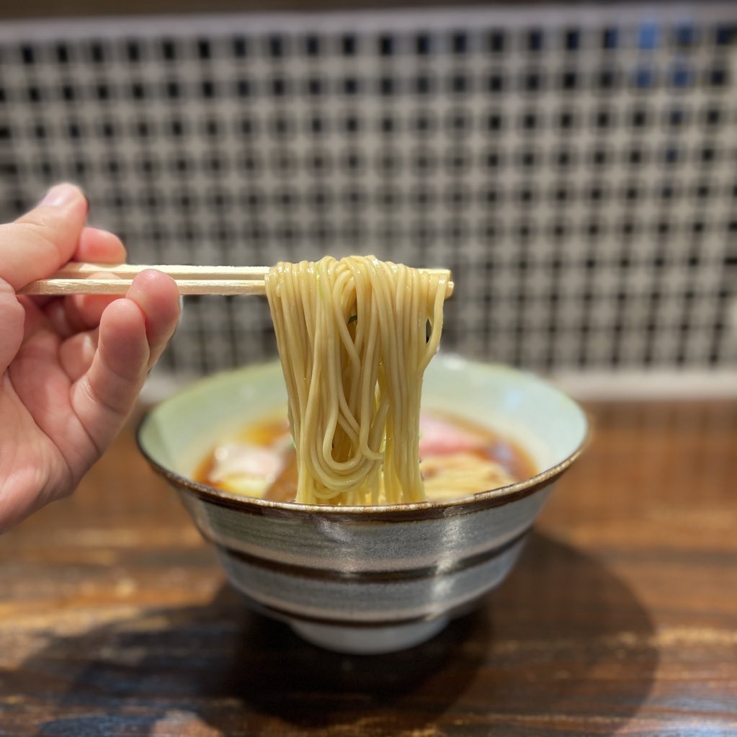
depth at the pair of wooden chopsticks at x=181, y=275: 40.0 centimeters.
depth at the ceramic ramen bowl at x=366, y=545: 37.7 centimeters.
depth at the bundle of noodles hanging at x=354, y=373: 40.8 centimeters.
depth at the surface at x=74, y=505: 58.1 centimeters.
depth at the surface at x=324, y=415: 41.0 centimeters.
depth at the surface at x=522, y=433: 50.0 centimeters.
